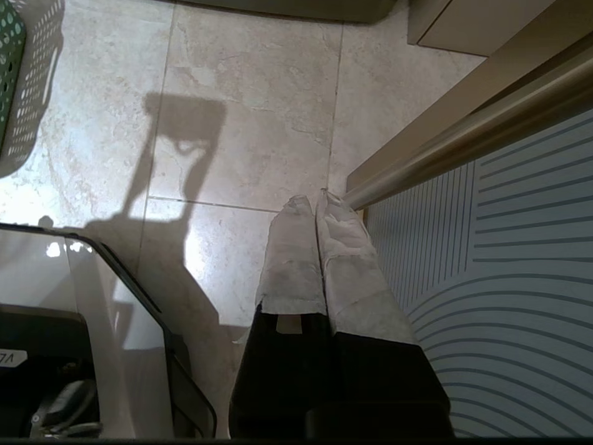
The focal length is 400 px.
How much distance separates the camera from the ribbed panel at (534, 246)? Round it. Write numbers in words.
twenty-seven centimetres

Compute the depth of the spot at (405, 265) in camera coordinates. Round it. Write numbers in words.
forty-eight centimetres

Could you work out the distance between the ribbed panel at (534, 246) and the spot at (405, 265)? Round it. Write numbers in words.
twenty-two centimetres

